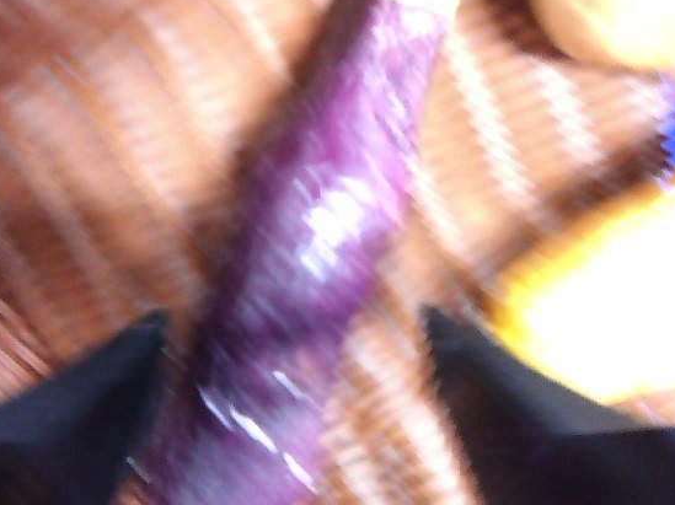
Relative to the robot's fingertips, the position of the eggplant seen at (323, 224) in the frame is higher.
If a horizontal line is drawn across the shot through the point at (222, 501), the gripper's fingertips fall above it.
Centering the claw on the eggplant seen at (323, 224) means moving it 7 millimeters right and 17 millimeters up.
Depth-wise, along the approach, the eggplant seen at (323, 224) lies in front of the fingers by 21 millimeters.
